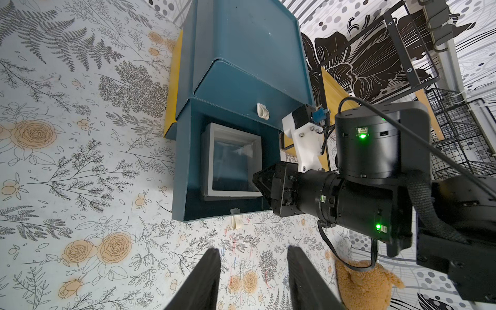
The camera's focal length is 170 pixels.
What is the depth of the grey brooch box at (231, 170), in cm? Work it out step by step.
Real span ~ 11.6 cm
Opposite edges: (231, 128), (231, 199)
Span in pixels = 199 - 128 = 71 px
Depth = focal length * real span / span in pixels = 170 * 11.6 / 71 = 27.8 cm
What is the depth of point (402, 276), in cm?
61.0
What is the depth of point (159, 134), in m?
0.341
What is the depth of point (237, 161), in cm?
35.0
